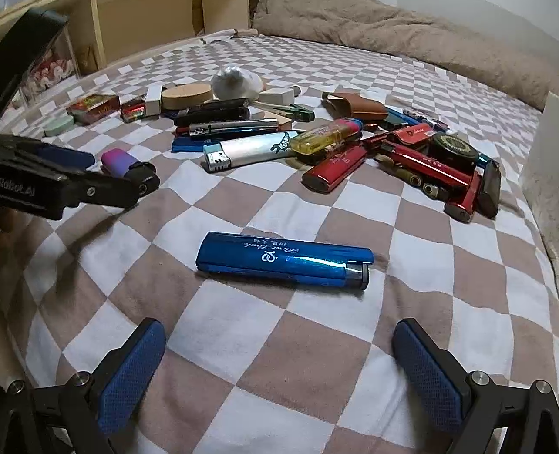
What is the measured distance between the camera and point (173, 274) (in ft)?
0.393

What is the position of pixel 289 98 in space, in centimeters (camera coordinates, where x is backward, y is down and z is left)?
(-30.5, -15.9, -1.2)

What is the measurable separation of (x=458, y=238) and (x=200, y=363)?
160mm

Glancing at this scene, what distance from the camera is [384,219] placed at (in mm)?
155

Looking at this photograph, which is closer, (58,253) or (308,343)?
(308,343)

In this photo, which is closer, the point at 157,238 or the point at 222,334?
the point at 222,334

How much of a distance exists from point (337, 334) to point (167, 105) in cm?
30.4

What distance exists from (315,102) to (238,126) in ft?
0.494

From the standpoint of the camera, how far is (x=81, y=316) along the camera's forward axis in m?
0.099

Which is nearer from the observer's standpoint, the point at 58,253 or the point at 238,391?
the point at 238,391

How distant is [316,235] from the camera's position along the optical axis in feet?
0.468

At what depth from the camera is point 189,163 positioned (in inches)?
7.90

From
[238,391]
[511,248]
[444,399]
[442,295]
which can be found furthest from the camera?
[511,248]

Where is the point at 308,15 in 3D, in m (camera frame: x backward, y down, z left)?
(-0.795, -0.821, -0.108)

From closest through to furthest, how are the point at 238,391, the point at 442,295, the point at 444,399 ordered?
the point at 444,399
the point at 238,391
the point at 442,295

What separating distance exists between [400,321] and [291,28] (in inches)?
43.18

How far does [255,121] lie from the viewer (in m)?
0.226

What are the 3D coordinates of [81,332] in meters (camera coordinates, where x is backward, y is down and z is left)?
(-0.093, 0.047, 0.093)

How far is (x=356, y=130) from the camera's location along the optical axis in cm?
22.5

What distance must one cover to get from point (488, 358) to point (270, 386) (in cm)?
9.7

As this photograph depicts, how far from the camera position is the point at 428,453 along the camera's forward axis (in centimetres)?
5.9

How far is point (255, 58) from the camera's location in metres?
0.562

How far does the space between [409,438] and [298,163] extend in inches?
7.57
